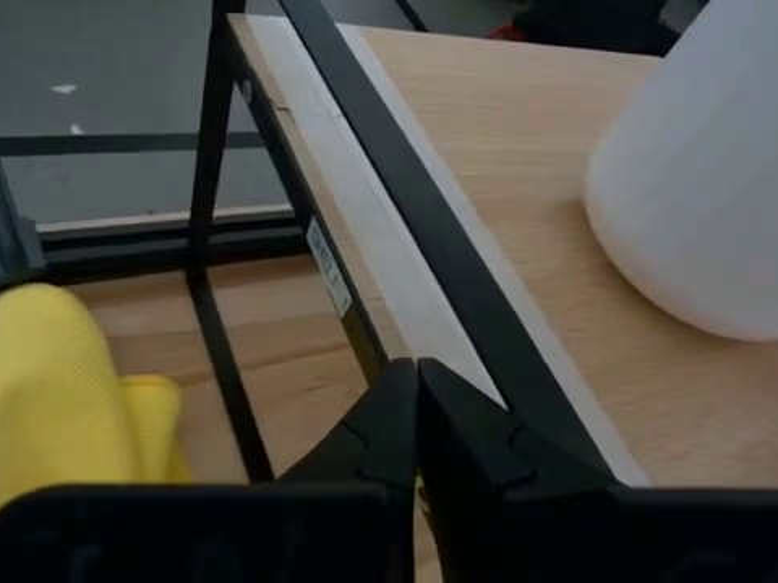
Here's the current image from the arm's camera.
the yellow cloth near column 0, row 413 vert. offset from the tool axis, wrist cam (m; count up as positive):
-0.045
claw tip to the white mug near column 738, row 183 distance (m):
0.101
end effector lateral offset to the yellow cloth near column 0, row 413 (m; use signs: + is right):
-0.141
axial distance tip to the yellow cloth near column 0, row 413 (m):
0.058
